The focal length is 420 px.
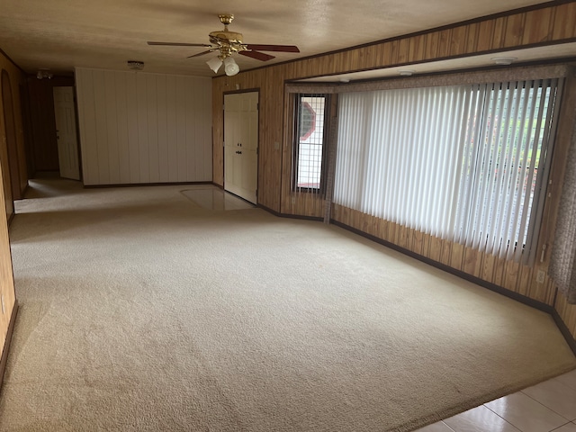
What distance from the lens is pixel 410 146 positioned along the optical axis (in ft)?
15.6

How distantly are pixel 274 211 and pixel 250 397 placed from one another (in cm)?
457

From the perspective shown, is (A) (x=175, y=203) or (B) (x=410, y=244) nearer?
(B) (x=410, y=244)

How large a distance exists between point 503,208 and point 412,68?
1.61m

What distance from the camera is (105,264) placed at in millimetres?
4305

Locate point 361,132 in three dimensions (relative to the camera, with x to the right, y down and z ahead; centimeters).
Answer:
(97, -110, 552)

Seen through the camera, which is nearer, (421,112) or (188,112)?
(421,112)

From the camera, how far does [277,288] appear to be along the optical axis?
3.85 metres

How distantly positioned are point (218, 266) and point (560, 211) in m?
3.09

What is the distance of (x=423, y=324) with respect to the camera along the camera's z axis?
129 inches

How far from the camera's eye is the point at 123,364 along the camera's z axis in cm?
260

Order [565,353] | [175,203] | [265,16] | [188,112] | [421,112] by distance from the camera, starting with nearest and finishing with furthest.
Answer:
[565,353]
[265,16]
[421,112]
[175,203]
[188,112]

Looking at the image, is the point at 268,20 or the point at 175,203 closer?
the point at 268,20

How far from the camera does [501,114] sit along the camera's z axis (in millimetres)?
3738

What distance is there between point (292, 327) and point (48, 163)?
33.1 ft

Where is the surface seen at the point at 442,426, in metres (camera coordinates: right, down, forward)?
(0.81, 1.10, 2.19)

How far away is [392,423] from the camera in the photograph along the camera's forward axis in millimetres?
2188

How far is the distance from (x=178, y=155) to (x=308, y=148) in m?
4.03

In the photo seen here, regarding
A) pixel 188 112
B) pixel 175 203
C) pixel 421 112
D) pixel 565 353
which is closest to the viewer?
pixel 565 353

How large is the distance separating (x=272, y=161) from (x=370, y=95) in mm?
2049

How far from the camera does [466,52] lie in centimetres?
337

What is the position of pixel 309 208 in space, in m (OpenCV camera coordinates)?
(0.33, -0.12, 6.45)

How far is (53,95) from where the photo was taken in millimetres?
9836
